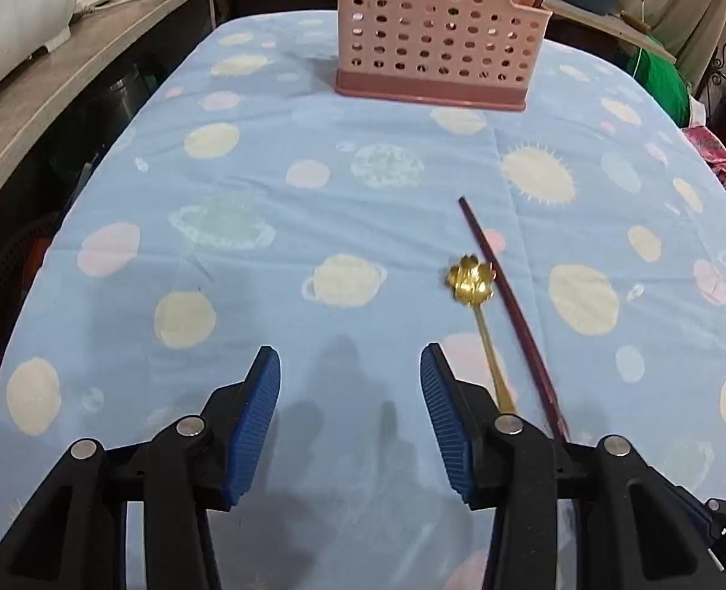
which nearer the spot at (310,147) vs the spot at (622,378):
The spot at (622,378)
which nearer the spot at (319,436) vs the spot at (275,202):
The spot at (319,436)
which nearer the spot at (536,431) vs the spot at (414,155):
The spot at (536,431)
